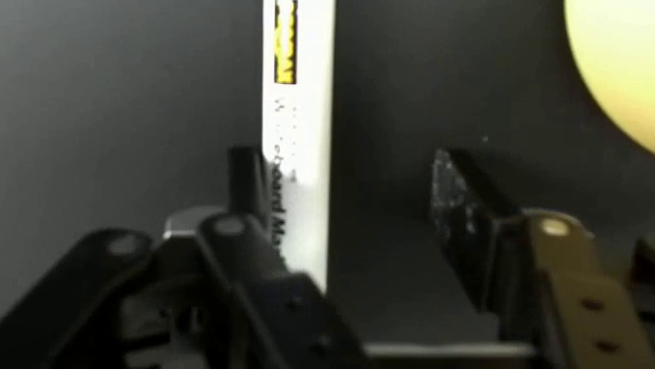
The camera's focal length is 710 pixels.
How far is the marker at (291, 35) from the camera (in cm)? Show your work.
Actual span ≈ 1.5 cm
Edges: (265, 35), (333, 37)
Span in pixels = √((333 - 265)² + (37 - 35)²) = 68 px
Distance = focal length · actual span / span in pixels = 710 · 1.5 / 68 = 15.7 cm
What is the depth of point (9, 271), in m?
0.175
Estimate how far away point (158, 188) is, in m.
0.172
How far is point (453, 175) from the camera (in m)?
0.152
